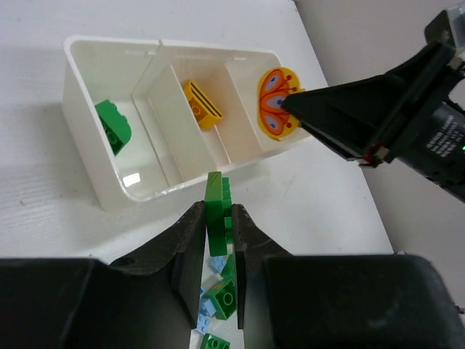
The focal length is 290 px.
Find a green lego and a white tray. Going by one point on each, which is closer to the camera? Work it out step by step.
Green lego: pixel (117, 129), depth ≈ 28.0 cm
White tray: pixel (168, 155), depth ≈ 34.3 cm
Comparison: 28.0 < 34.3
Closer: green lego
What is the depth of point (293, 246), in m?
0.443
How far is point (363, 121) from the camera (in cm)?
22.5
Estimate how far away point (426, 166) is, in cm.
23.3
